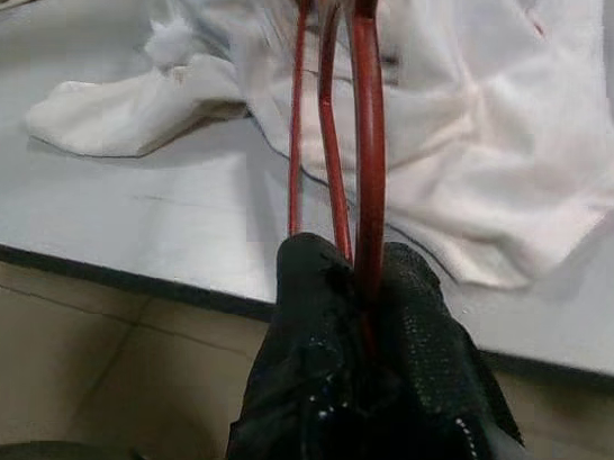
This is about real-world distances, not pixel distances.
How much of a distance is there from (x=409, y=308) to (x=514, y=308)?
11.8 centimetres

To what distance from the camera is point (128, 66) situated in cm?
30.5

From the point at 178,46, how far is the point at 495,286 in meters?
0.205

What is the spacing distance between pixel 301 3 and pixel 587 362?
0.641 ft

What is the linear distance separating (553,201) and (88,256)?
20.4 cm

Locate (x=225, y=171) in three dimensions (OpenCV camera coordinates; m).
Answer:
(-0.041, -0.030, 0.230)

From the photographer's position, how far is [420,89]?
7.58 inches

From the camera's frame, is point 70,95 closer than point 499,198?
No

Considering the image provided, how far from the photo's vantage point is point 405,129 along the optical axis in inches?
7.51

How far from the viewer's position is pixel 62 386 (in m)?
0.923

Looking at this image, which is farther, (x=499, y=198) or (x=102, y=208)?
(x=102, y=208)

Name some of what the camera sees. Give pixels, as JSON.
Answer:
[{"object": "red wires", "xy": [370, 123]}]

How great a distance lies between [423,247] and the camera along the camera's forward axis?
0.187 metres

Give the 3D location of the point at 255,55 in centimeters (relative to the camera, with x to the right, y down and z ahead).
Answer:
(-2.5, -8.5, 21.9)

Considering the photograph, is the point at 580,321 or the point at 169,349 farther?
the point at 169,349

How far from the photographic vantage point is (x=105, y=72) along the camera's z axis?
1.003 feet

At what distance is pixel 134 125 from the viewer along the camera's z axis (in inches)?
9.68

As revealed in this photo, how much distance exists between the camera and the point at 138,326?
970 millimetres
